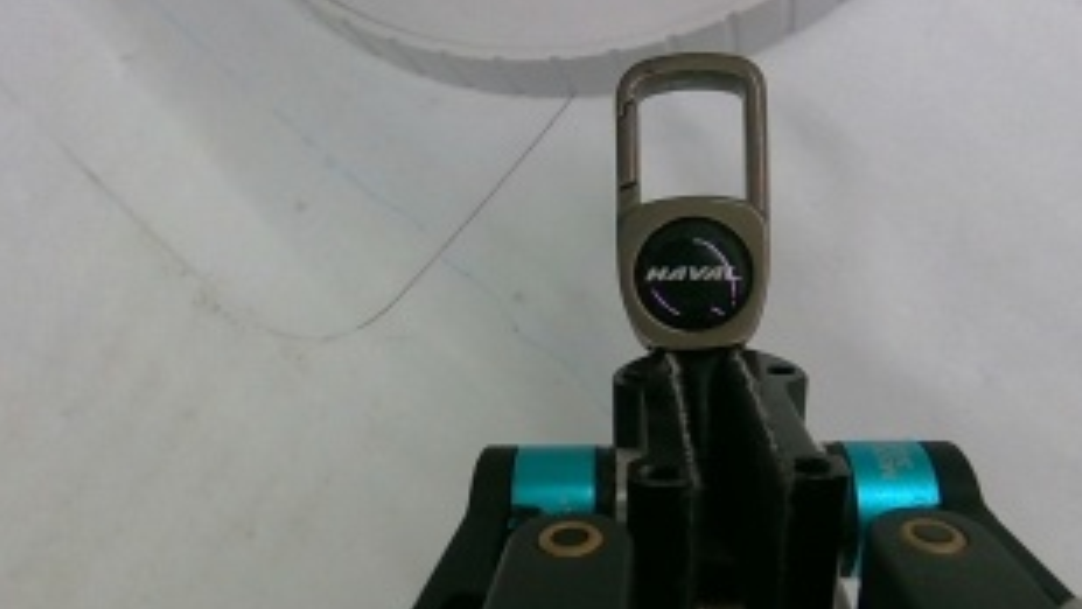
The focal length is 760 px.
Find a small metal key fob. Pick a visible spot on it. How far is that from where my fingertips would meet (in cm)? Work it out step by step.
Where the fingertips would meet: at (681, 446), depth: about 11.2 cm
Small metal key fob: at (691, 239), depth: about 9.6 cm
Ahead = object depth - fingertip depth = 9.6 - 11.2 = -1.6 cm
Right of the fingertips: about 0.0 cm
Down from the fingertips: about -2.7 cm
Total distance = sqrt(ahead^2 + right^2 + down^2) = sqrt((-1.6)^2 + 0.0^2 + (-2.7)^2) = 3.1 cm
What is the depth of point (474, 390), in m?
0.145
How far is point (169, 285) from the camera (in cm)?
15.6
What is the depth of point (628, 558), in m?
0.070
